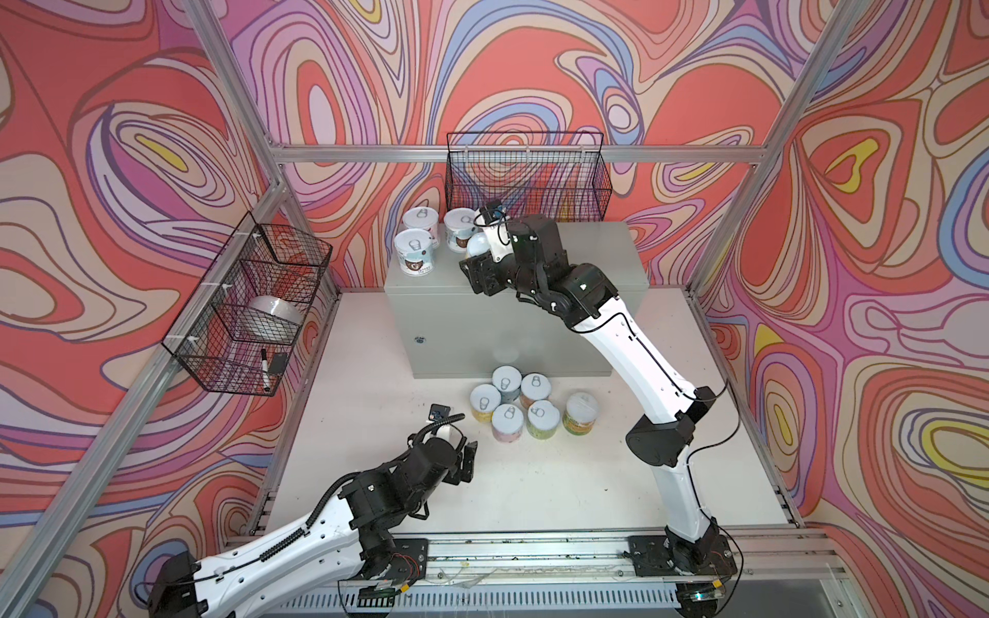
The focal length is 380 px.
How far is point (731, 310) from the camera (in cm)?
110.2
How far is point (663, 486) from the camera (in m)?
0.617
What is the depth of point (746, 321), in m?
1.023
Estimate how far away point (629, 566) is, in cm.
74.6
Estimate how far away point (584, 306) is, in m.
0.499
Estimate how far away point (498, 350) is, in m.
1.008
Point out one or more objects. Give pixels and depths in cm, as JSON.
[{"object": "aluminium base rail", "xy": [566, 573], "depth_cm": 74.2}]
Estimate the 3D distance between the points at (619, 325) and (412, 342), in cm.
53.0
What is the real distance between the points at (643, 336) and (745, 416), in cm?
70.9
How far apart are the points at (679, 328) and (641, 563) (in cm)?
66.2
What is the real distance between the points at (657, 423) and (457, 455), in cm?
34.9
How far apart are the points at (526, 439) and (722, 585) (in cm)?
46.5
